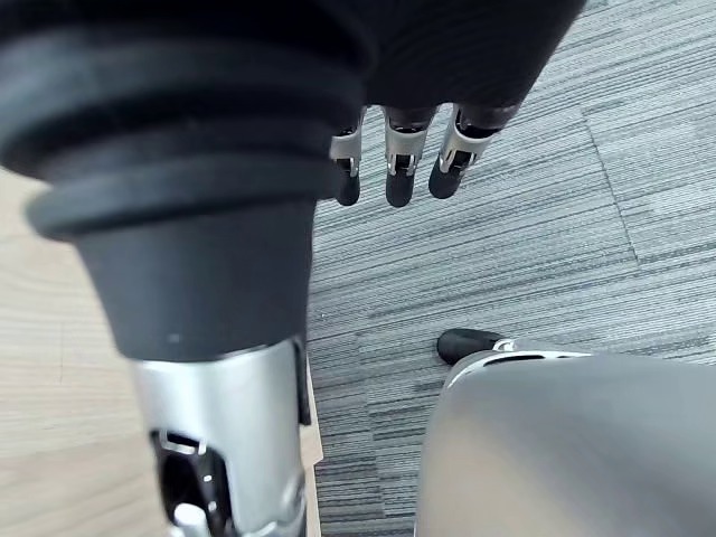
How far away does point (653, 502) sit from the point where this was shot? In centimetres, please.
8.8 centimetres
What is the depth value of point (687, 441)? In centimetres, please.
10.2 centimetres
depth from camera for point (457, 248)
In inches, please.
25.2 inches
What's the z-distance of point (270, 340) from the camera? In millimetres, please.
68 millimetres
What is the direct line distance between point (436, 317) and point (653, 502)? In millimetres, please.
539 millimetres
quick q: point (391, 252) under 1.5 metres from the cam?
yes
